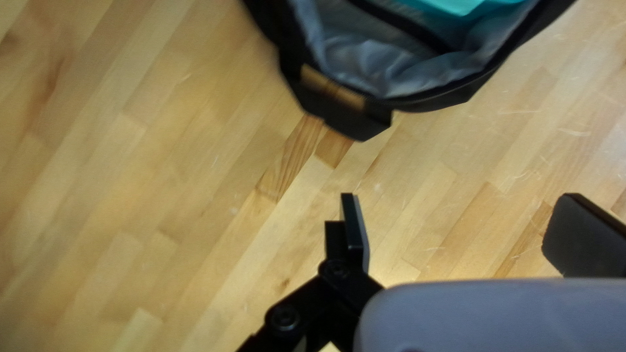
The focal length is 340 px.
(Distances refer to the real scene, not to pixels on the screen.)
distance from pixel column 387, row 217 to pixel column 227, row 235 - 16.5 centimeters.
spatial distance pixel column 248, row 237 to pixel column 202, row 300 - 8.0 centimeters.
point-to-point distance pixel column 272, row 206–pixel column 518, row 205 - 26.5 centimeters.
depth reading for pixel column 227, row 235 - 34.3 centimeters.
